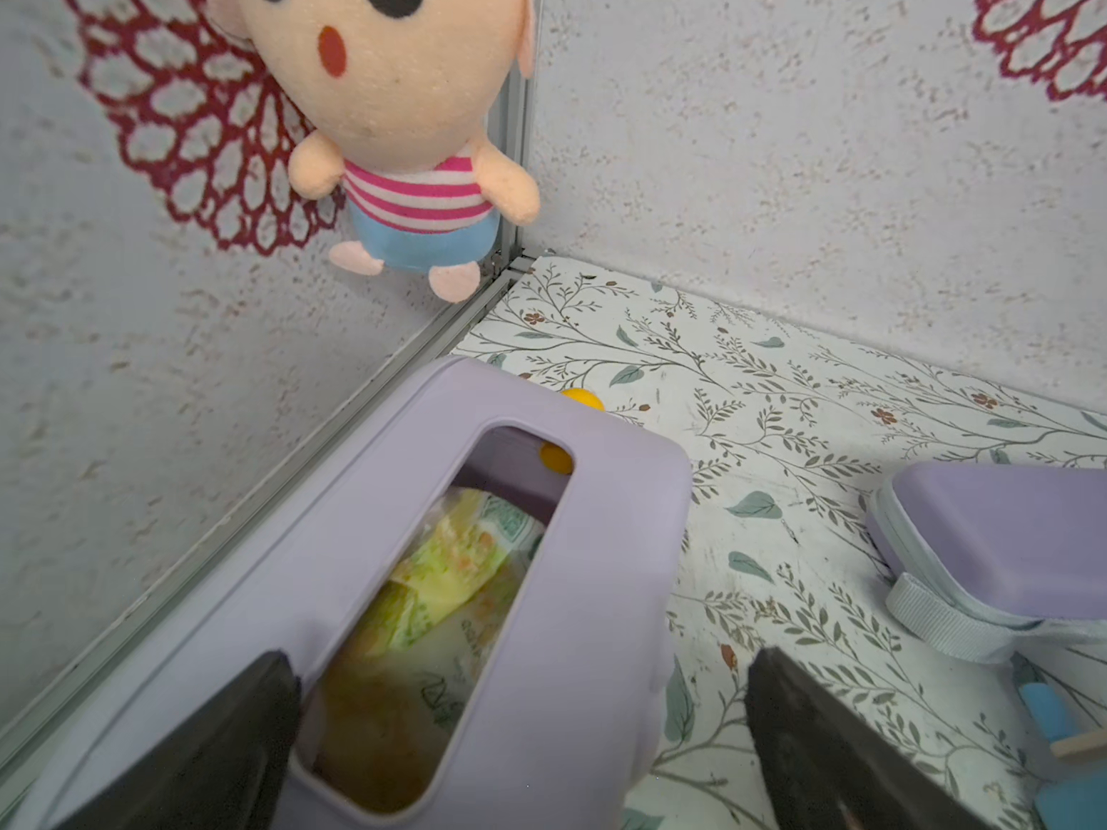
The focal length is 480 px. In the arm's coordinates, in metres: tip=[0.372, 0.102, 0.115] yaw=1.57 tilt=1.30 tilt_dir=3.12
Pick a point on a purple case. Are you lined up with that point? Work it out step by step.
Purple case: pixel (1021, 551)
Where the gripper would land if lowered straight down: (533, 685)
Offset right in the image: about 0.207 m
Offset up in the image: about 0.070 m
Image right, in the arm's axes = (cos(yaw), sin(yaw)) = (cos(1.57), sin(1.57)) = (0.001, 1.000)
Image up, in the arm's axes = (-sin(yaw), cos(yaw)) = (-1.000, 0.001)
Move = offset right * image right + offset up * image up = 0.207 * (0.001, 1.000) + 0.070 * (-1.000, 0.001) = (-0.070, 0.207) m
New position = tip + move = (0.372, 0.102) + (-0.070, 0.207) = (0.302, 0.309) m
Distance to move = sqrt((-0.070)^2 + 0.207^2) = 0.219 m
Lined up (within 0.02 m)? 0.219 >= 0.02, so no
